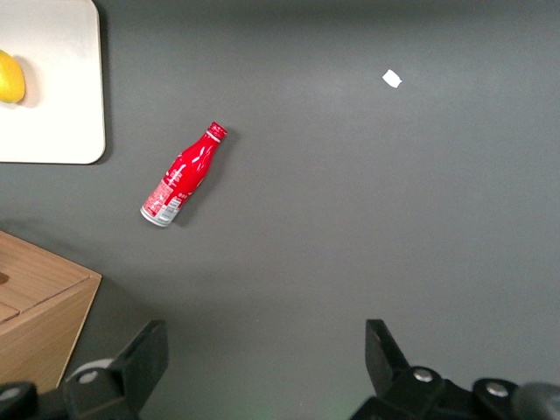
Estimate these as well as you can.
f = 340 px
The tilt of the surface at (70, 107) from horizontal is 1 degree.
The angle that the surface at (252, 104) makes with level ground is 0 degrees.
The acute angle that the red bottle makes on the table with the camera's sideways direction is 53 degrees.
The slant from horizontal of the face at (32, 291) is 89 degrees.
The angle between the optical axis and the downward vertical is 7 degrees.
